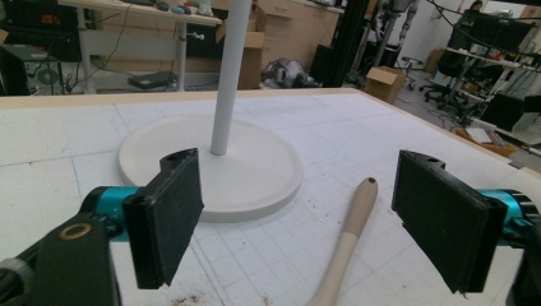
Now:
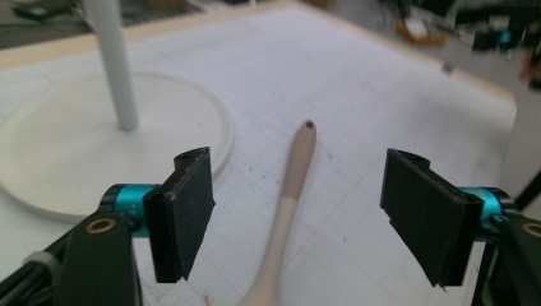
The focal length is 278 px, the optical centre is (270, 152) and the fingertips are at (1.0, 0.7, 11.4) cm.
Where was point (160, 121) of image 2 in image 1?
[242, 154]
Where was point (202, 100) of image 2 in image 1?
[277, 145]
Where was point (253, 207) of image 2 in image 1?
[315, 236]
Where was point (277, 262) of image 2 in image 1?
[336, 285]
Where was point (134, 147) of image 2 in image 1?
[220, 168]
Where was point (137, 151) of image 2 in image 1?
[222, 172]
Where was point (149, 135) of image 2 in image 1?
[233, 162]
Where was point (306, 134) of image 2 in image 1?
[369, 187]
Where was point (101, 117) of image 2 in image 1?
[198, 142]
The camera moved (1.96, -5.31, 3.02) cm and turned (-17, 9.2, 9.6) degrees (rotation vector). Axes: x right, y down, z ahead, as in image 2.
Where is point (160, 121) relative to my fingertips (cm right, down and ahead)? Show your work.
Same point in image 1: (242, 154)
Lens distortion: small
Without the rotation = (242, 154) rotated by (17, -9.2, -9.6) degrees = (187, 77)
Disparity in y = 77 - 121 = -44 px
Pixels from centre = 77 - 152 = -75 px
Depth = (focal length × move down - pixels from centre × move ahead) / disparity = (278 × (-5.31) - (-75) × 3.02) / (-44) = (-1476.18 - (-226.5)) / (-44) = -1249.68 / (-44) = 28.4 cm
Right of the camera ≈ -11.4 cm
Down from the camera ≈ -3.2 cm
From the fingertips = (right, down, depth) - fingertips = (-11.4, -3.2, 28.4) - (1.0, 0.7, 11.4) = (-12.4, -3.9, 17.0) cm
Between the fingers? no
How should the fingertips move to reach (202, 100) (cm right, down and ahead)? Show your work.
Same point in image 1: (277, 145)
Lens distortion: small
Without the rotation = (277, 145) rotated by (17, -9.2, -9.6) degrees = (223, 62)
Disparity in y = 62 - 100 = -38 px
Pixels from centre = 62 - 152 = -90 px
Depth = (focal length × move down - pixels from centre × move ahead) / disparity = (278 × (-5.31) - (-90) × 3.02) / (-38) = (-1476.18 - (-271.8)) / (-38) = -1204.38 / (-38) = 31.7 cm
Right of the camera ≈ -7.9 cm
Down from the camera ≈ -6.1 cm
From the fingertips = (right, down, depth) - fingertips = (-7.9, -6.1, 31.7) - (1.0, 0.7, 11.4) = (-8.9, -6.8, 20.3) cm
Between the fingers? no
